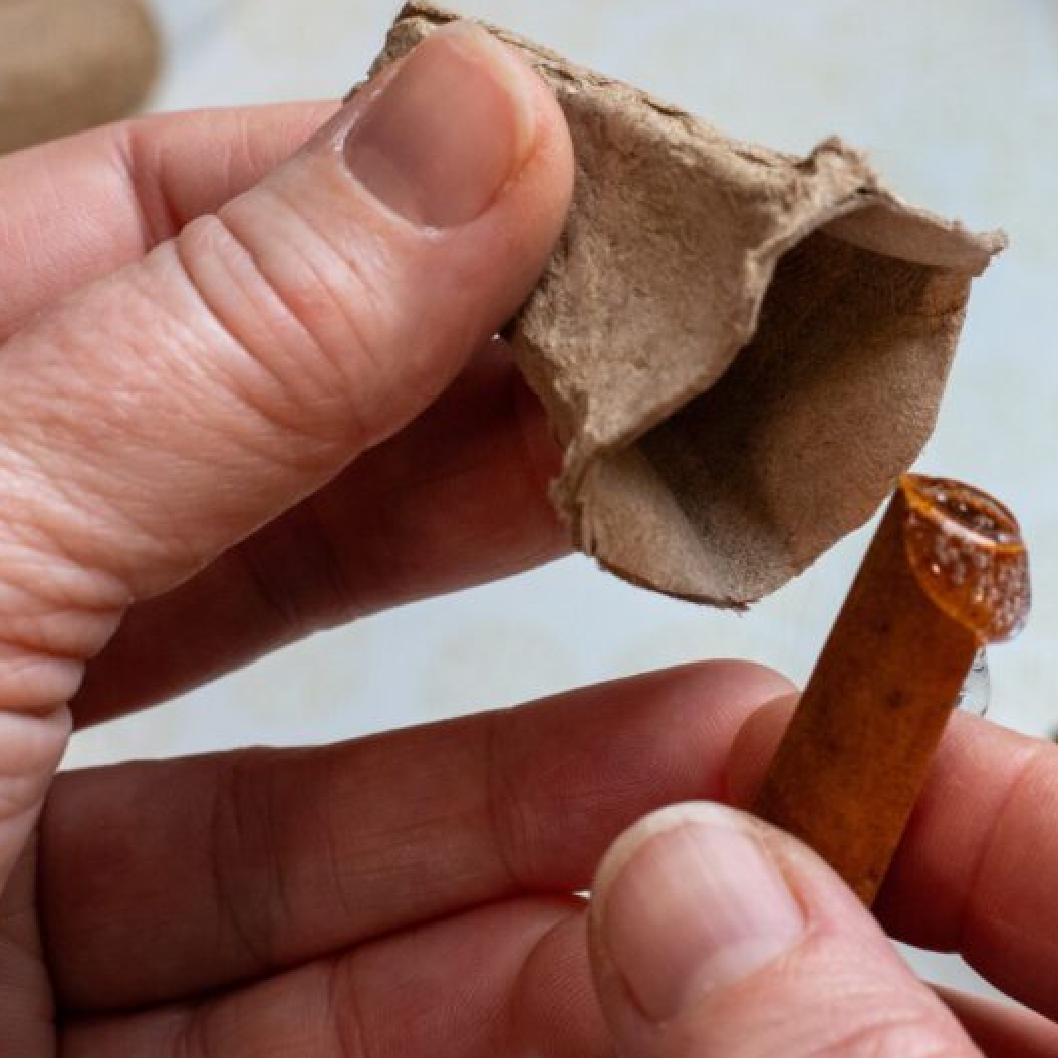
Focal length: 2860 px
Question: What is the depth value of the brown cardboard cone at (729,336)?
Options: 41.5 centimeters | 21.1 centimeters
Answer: 21.1 centimeters

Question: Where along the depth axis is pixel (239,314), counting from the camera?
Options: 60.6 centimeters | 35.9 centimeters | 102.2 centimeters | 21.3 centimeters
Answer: 21.3 centimeters

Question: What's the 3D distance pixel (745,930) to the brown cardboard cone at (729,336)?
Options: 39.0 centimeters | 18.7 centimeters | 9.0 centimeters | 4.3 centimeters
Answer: 4.3 centimeters

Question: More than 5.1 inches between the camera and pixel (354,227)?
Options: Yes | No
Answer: Yes

